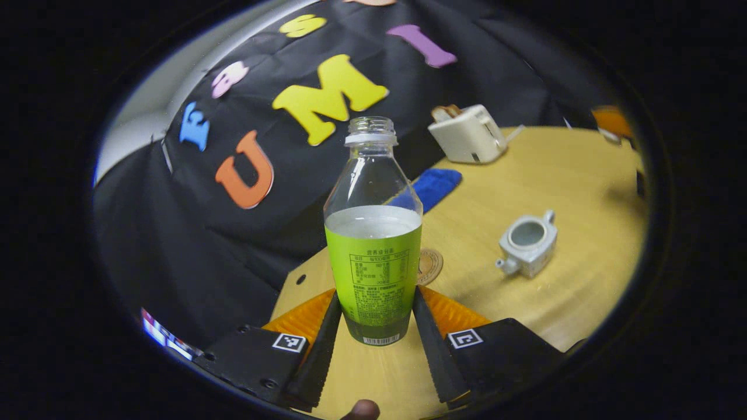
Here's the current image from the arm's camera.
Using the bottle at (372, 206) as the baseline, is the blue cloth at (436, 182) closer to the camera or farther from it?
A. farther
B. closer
A. farther
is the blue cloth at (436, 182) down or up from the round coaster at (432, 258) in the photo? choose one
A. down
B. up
B. up
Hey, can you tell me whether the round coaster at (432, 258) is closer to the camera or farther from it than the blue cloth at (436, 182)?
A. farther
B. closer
B. closer
